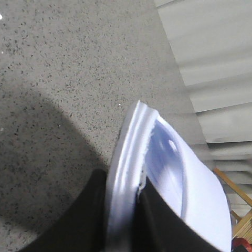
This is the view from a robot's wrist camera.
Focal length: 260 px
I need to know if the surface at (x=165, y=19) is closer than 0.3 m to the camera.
no
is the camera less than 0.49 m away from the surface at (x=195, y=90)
no
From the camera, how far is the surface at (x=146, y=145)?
Close to 0.105 m.
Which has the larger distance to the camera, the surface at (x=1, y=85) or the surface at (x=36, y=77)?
The surface at (x=36, y=77), I'd say.
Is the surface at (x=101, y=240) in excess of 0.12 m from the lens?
no
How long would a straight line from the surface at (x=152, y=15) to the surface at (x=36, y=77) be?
0.373 m
